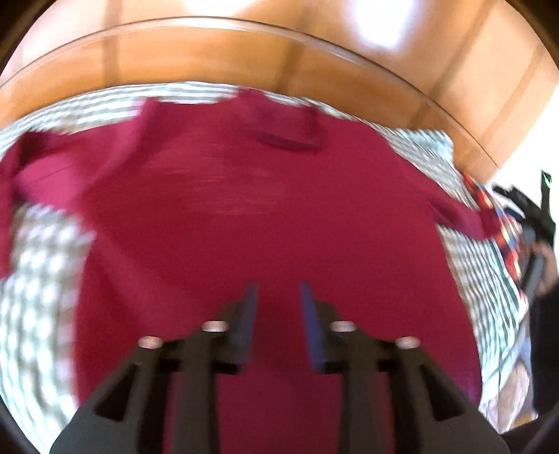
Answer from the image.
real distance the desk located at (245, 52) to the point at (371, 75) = 280mm
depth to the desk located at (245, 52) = 306mm
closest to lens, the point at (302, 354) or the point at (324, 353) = the point at (324, 353)
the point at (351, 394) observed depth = 44mm
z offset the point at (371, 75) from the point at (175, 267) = 211mm
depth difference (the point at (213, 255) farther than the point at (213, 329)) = 75mm
